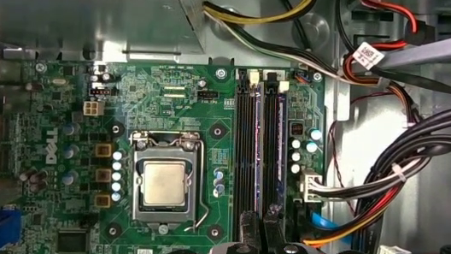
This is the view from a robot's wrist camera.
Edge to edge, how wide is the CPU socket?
Approximately 2 in.
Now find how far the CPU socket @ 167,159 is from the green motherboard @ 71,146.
Approximately 3 in.
